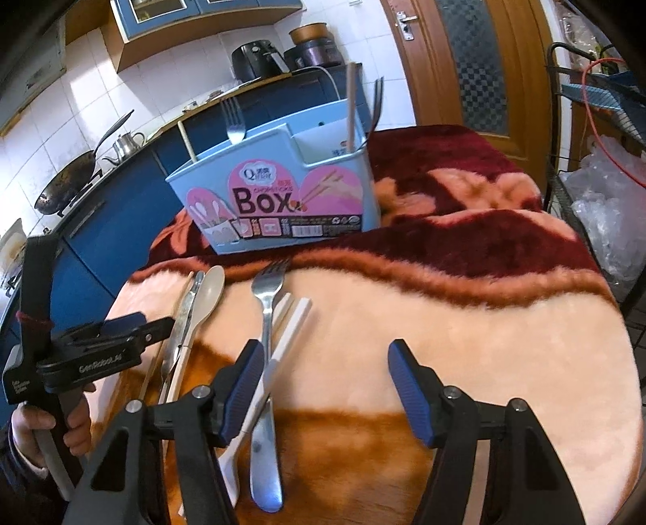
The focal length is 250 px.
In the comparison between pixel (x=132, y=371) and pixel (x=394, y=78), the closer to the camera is pixel (x=132, y=371).
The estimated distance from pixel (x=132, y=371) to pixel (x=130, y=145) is 1.096 m.
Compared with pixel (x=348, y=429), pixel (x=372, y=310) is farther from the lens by 0.044 m.
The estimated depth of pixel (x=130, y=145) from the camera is 0.719 m.
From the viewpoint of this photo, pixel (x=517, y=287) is 0.123 m away.
